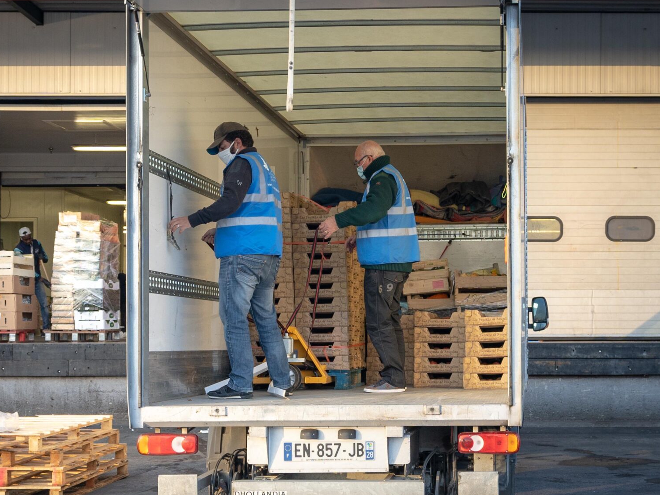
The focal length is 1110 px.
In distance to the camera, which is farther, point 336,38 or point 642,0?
point 642,0

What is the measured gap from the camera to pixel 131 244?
18.4 ft

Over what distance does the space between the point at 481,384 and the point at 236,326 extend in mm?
2048

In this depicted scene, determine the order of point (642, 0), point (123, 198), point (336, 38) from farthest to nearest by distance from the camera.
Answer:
point (123, 198), point (642, 0), point (336, 38)

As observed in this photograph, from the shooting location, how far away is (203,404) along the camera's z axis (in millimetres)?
5691

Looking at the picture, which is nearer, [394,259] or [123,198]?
[394,259]

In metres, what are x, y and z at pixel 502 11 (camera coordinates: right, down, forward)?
(0.89, -1.23, 5.81)

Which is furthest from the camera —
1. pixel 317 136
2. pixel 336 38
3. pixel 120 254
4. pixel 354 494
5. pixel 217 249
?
pixel 120 254

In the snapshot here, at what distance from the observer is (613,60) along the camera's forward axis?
1324 centimetres

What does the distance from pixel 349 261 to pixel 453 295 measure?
6.25 feet

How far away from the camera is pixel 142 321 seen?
567 cm

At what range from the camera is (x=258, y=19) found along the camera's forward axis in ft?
22.7

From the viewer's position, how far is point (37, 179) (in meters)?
19.0

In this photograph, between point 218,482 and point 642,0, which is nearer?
point 218,482

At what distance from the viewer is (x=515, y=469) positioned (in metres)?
8.36

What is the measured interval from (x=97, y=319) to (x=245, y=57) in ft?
20.2

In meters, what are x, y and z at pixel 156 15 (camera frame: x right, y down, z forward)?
(-0.98, -1.31, 6.20)

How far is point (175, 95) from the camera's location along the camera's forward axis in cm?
650

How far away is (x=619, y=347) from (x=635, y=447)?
1852 mm

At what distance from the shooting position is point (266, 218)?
21.3 feet

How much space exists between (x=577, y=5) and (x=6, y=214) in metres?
11.0

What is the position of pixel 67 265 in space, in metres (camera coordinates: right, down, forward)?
(-3.13, 0.21, 13.06)

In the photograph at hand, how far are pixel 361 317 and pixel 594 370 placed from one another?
5045 millimetres
